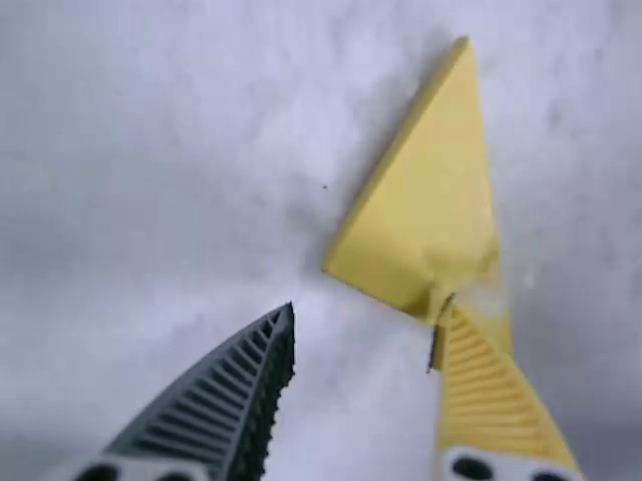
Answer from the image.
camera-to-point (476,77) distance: 0.117 m.
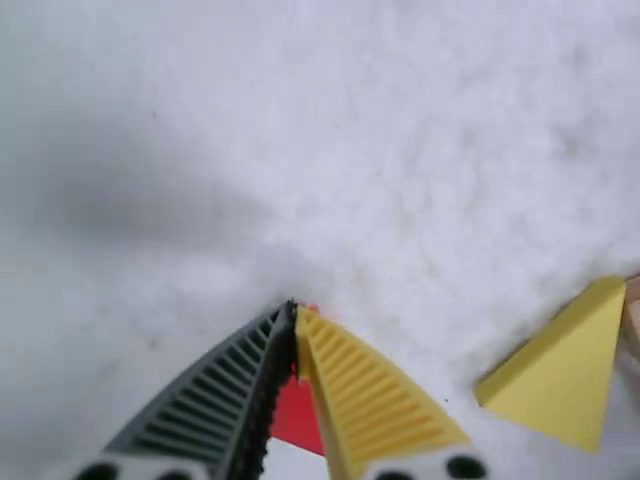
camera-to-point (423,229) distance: 0.139 m.
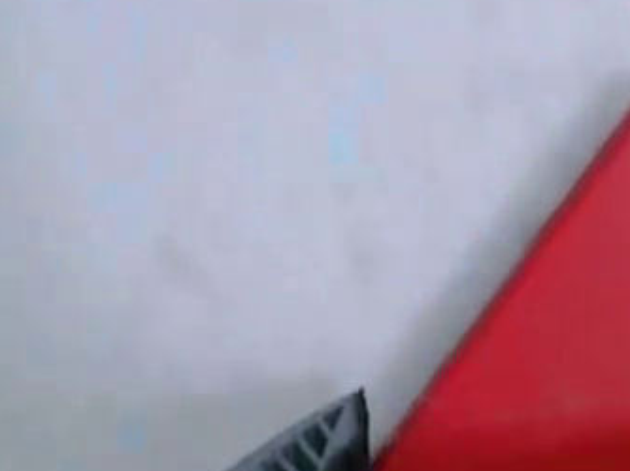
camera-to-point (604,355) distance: 0.112 m.
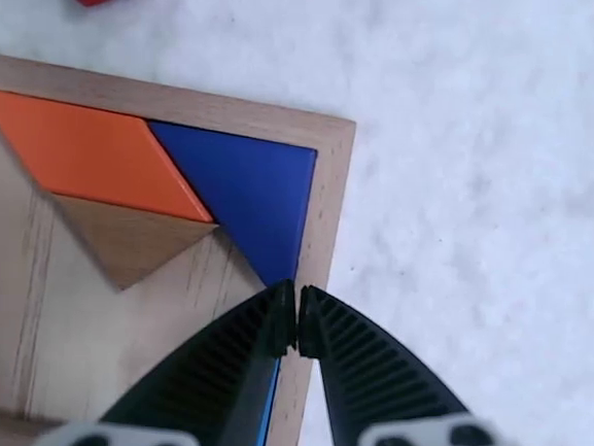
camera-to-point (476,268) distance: 0.146 m.
